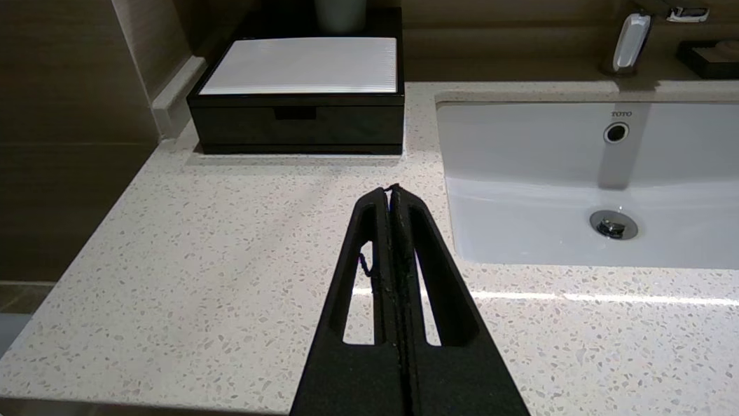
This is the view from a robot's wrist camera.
| the point at [50, 347] range from camera | 11.9 in |
| the box at [298, 102] distance from lens | 17.2 in |
| measured depth of the point at [208, 251] | 14.6 in |
